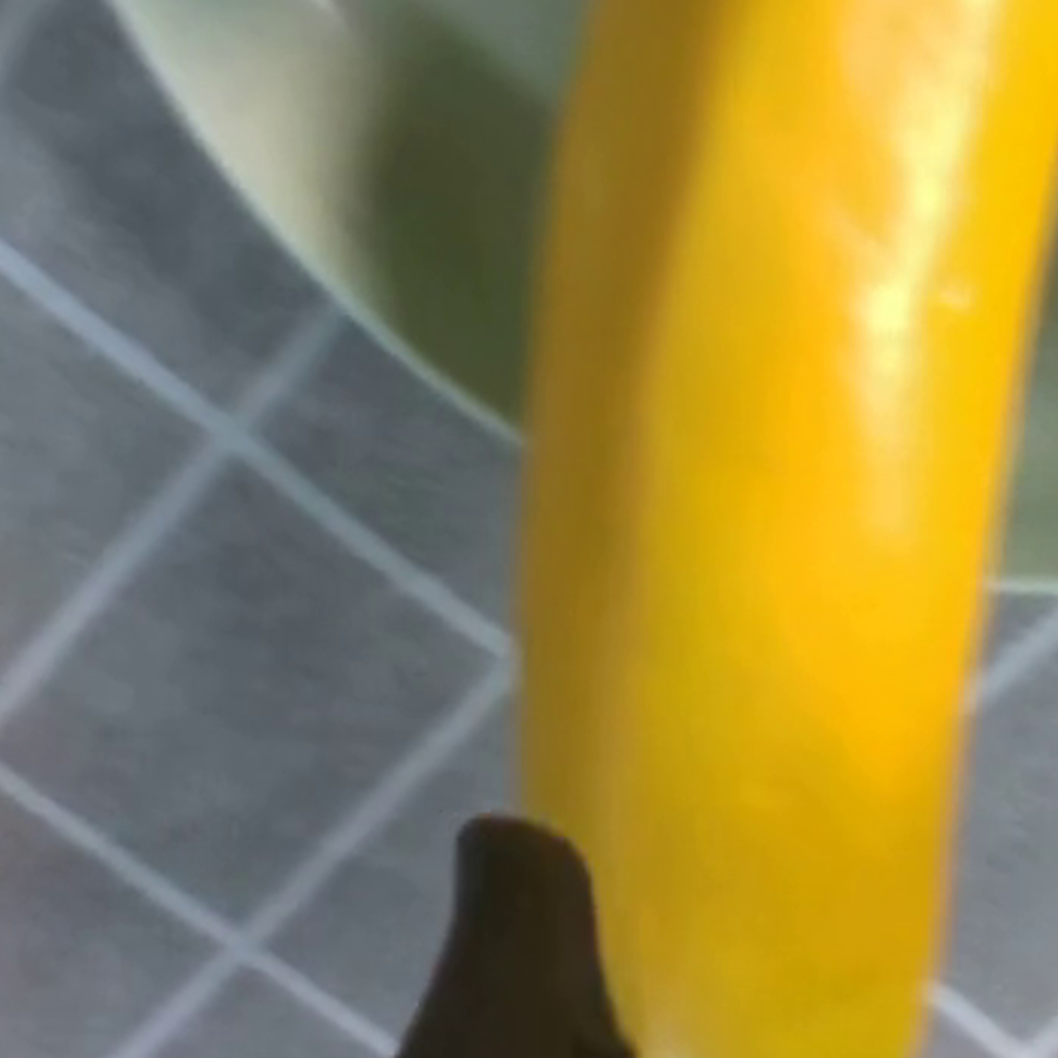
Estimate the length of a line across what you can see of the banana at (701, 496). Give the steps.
Actual size ~ 3.4 cm
Edges: (530, 458), (992, 561)
Size in pixels = sqrt((992 - 530)**2 + (561 - 458)**2) = 473 px
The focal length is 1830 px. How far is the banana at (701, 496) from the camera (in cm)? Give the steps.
Distance from the camera = focal length * actual size / size in pixels = 1830 * 3.4 / 473 = 13.2 cm
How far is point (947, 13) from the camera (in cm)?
11.5
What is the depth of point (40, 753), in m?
0.20
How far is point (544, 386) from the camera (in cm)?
13.6
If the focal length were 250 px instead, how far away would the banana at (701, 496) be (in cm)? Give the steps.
Distance from the camera = focal length * actual size / size in pixels = 250 * 3.4 / 473 = 1.8 cm
